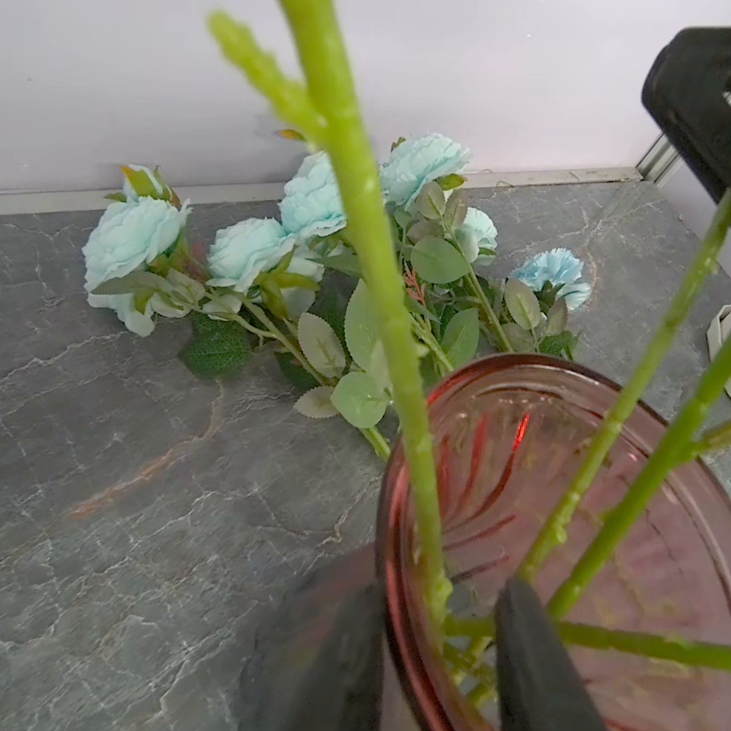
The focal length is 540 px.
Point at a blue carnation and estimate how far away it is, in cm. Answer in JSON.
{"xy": [312, 214], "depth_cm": 35.9}
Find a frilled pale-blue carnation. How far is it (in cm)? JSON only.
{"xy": [551, 267], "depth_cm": 42.0}
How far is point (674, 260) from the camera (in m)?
0.640
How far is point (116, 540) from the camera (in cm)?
26.5
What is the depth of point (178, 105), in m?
0.378
